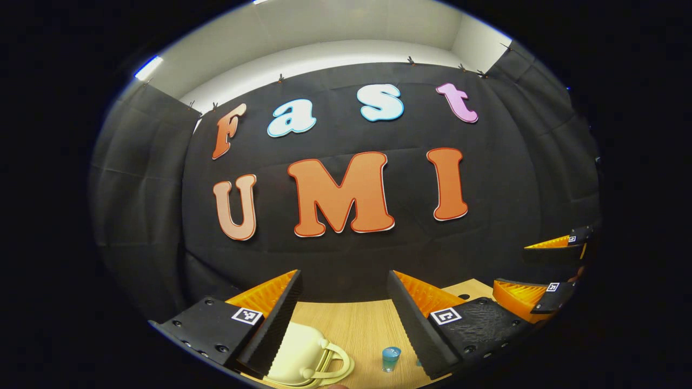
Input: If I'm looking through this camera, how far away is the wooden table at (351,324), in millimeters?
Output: The distance between the lens and the wooden table at (351,324) is 502 millimeters.
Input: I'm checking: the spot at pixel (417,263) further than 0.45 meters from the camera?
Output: Yes.
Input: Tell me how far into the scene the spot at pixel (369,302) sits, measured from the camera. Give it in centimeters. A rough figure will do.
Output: The z-distance from the camera to the spot at pixel (369,302) is 68 centimeters.
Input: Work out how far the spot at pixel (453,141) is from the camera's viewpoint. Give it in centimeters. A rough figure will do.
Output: From the viewpoint of this photo, the spot at pixel (453,141) is 63 centimeters away.
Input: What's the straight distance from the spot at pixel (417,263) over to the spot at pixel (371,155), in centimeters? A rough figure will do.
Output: As the crow flies, the spot at pixel (417,263) to the spot at pixel (371,155) is 55 centimeters.
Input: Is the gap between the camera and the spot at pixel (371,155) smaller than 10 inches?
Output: No.
